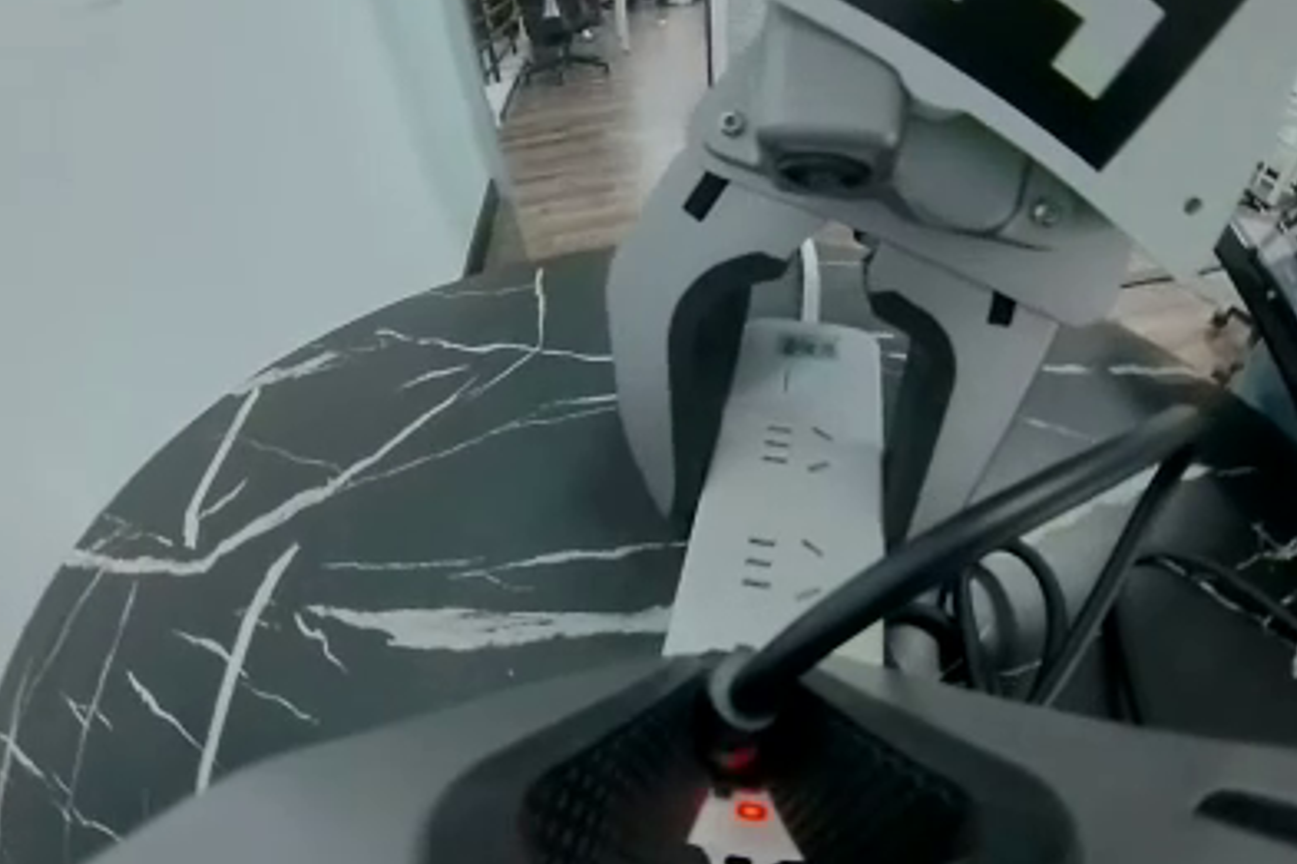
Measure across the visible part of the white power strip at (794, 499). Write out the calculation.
Actual span ≈ 5.2 cm
Edge pixels: (710, 479), (881, 521)
Apparent span = √((881 − 710)² + (521 − 479)²) = 176 px
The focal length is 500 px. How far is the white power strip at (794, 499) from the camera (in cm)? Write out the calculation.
Distance from the camera = focal length × actual span ÷ apparent span = 500 × 5.2 ÷ 176 = 14.8 cm
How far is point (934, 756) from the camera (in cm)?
6.1
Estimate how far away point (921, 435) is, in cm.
12.9
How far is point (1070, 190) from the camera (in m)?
0.082
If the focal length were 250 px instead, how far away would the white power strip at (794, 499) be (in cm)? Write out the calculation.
Distance from the camera = focal length × actual span ÷ apparent span = 250 × 5.2 ÷ 176 = 7.4 cm
